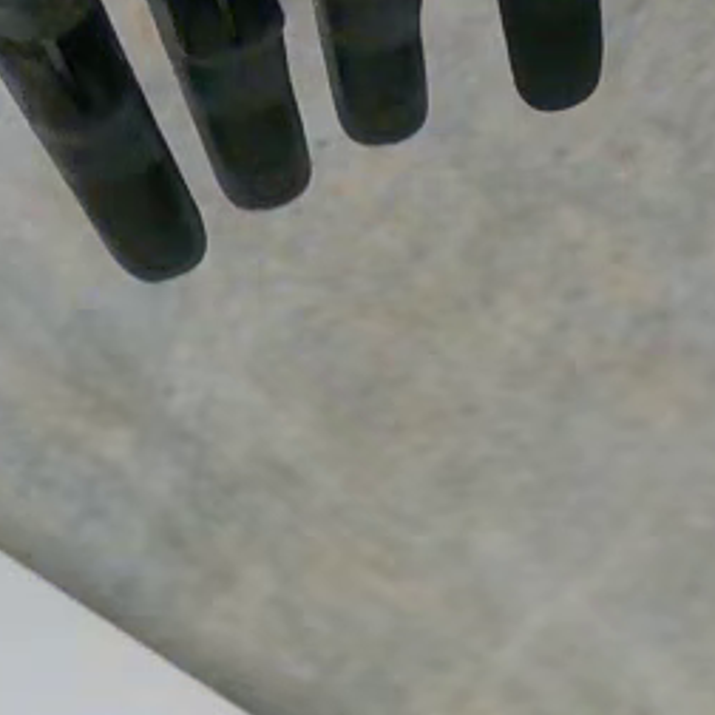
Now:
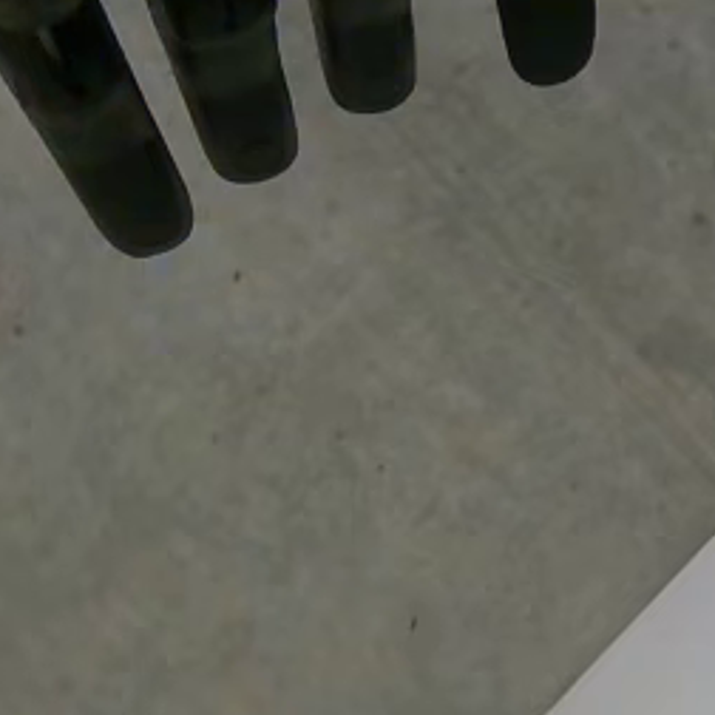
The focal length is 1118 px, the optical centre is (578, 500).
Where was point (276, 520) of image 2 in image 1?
[680, 175]
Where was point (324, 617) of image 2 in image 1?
out of view
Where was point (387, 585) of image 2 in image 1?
out of view
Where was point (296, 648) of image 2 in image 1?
out of view
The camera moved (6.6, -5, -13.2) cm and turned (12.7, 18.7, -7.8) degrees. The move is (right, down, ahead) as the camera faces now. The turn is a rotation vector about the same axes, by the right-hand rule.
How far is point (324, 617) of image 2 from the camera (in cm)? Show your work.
In image 1: out of view, so can't triangulate
Estimated depth: about 66.6 cm
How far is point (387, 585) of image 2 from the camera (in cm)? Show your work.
In image 1: out of view, so can't triangulate
Estimated depth: about 67.5 cm
